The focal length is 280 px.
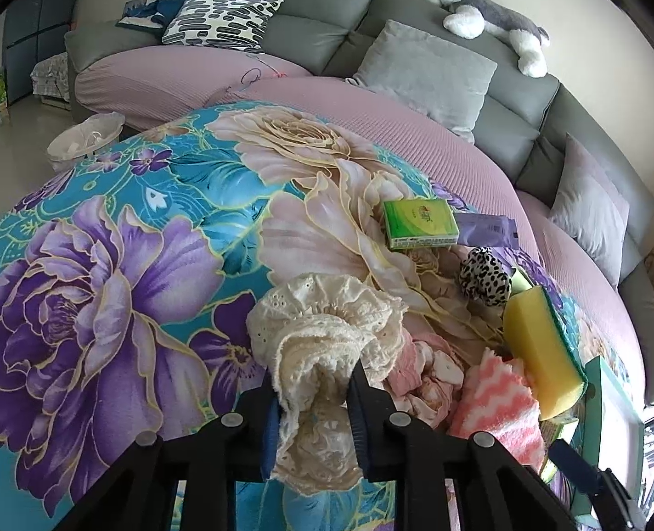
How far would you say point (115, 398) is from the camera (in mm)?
103

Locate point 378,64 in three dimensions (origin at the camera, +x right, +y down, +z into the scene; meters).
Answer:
(0.160, -0.607, 0.682)

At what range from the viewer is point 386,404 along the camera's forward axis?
0.270ft

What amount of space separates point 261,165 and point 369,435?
24.7 cm

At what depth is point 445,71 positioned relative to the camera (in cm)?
65.9

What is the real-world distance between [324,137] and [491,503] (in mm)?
389

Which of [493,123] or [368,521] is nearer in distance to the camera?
[368,521]

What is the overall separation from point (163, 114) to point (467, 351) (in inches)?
29.99

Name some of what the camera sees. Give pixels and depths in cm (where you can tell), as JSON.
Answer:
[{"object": "floral sheet", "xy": [97, 264], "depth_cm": 14.4}, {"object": "grey sofa", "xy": [313, 39]}, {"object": "green pack", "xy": [419, 223], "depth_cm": 23.9}, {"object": "pink cloth", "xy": [428, 383], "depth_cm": 15.9}, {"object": "spotted scrunchie", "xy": [485, 273], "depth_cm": 21.0}, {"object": "yellow sponge", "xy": [538, 351], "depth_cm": 14.9}]

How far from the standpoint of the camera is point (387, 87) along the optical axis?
68.2 centimetres

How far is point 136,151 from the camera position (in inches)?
8.81

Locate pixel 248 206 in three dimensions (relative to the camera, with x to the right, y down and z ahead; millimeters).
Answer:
(-64, -50, 223)

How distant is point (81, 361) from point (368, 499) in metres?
0.18

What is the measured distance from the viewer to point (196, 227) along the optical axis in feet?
0.63

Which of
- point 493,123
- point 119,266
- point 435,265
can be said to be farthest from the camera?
point 493,123

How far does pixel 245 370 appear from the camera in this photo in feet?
0.47

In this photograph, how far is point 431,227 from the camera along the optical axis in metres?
0.23

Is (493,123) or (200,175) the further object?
(493,123)
